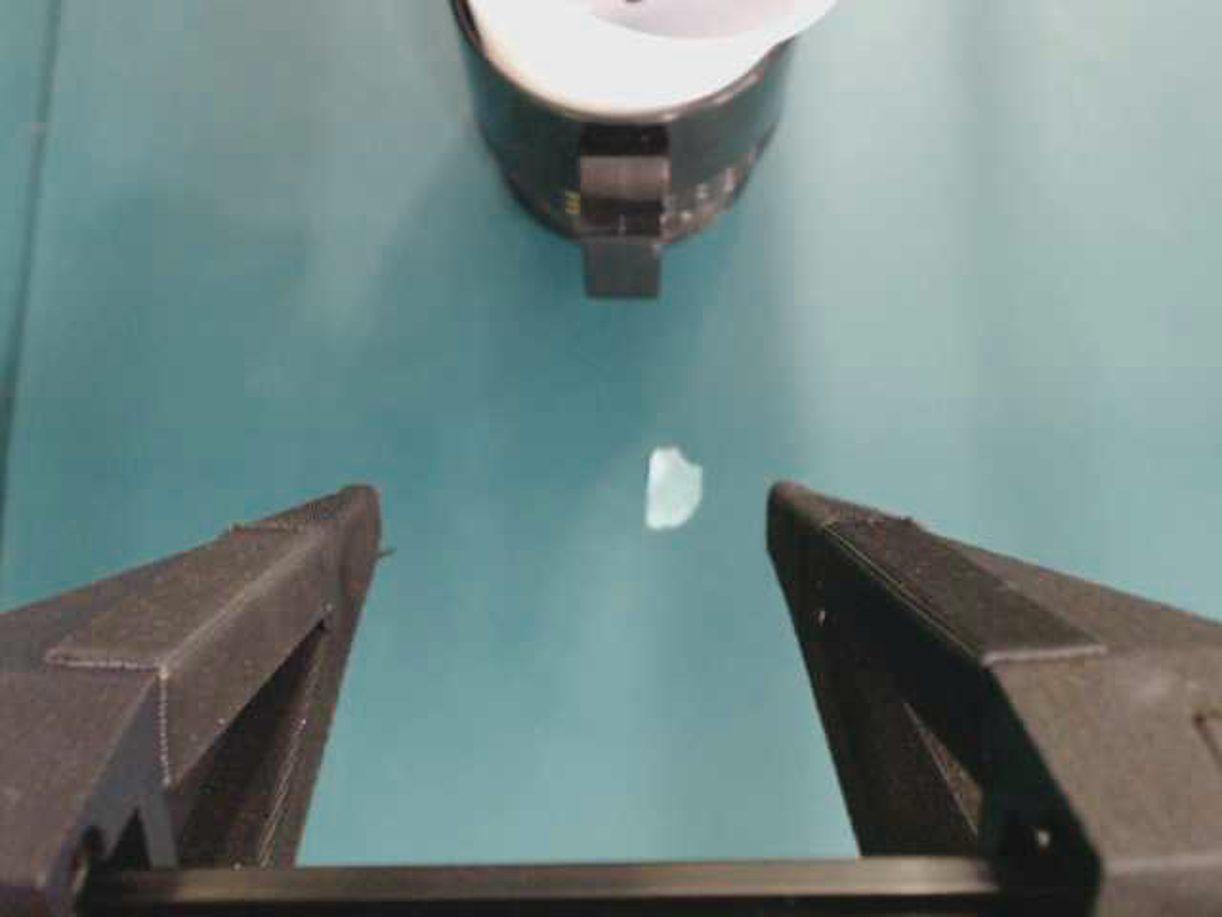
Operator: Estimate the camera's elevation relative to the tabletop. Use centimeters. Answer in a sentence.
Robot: The camera is at 26.7 centimetres.
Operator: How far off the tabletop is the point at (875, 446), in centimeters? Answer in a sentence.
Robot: It's 0.0 centimetres up.
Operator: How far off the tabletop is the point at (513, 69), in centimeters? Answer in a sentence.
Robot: Its height is 7.1 centimetres.
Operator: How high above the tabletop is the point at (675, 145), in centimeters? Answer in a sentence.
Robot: It's 5.7 centimetres up.
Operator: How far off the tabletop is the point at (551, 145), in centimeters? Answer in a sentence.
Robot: It's 5.1 centimetres up.
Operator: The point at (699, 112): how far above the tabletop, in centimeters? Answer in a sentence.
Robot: It's 6.5 centimetres up.
